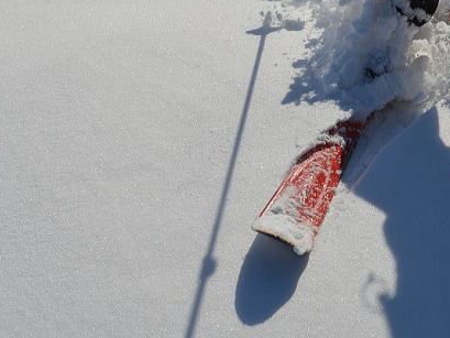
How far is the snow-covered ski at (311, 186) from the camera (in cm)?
165.5
